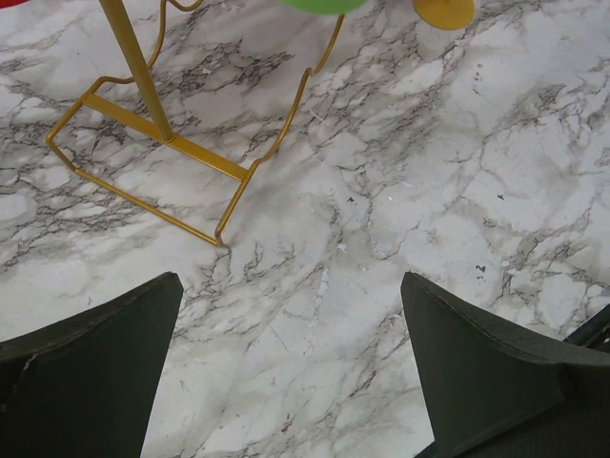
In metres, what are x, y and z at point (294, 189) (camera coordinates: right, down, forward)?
(-0.012, -0.041, 0.350)

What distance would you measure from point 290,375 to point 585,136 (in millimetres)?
400

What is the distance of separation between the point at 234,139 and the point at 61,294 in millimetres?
200

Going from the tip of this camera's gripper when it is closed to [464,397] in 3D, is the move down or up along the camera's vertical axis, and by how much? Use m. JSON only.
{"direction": "down", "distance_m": 0.022}

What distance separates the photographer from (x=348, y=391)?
1.006 feet

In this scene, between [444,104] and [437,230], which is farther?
[444,104]

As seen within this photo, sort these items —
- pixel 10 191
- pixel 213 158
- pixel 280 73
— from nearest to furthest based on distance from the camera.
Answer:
pixel 213 158 < pixel 10 191 < pixel 280 73

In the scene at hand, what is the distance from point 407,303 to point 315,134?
25.9cm

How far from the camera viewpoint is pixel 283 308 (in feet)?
1.047

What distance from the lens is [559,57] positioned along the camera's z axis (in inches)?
16.95

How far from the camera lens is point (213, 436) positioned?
287mm

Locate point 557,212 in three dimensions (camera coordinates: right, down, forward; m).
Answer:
(0.252, -0.022, 0.374)

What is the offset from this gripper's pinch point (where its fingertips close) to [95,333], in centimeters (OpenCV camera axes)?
(-4.4, 0.5, -6.0)

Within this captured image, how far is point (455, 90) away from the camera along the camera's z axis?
1.317 feet

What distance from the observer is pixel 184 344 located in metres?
0.303

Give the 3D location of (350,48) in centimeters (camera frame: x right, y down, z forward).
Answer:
(4.6, -20.1, 40.2)

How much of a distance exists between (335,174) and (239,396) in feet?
0.699

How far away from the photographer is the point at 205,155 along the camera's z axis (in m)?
0.300

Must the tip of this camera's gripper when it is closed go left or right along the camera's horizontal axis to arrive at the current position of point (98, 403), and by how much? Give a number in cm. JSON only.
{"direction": "left", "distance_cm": 4.5}

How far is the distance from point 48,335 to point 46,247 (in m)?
0.280

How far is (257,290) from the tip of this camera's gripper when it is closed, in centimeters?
17.9

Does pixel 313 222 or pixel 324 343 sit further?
pixel 313 222

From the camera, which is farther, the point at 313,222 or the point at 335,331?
the point at 313,222

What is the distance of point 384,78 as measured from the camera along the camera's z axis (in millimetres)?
396

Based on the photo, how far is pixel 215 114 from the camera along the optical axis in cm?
36.3

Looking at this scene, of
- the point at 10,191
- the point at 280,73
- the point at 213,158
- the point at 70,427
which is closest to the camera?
the point at 70,427

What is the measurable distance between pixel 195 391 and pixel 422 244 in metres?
0.234
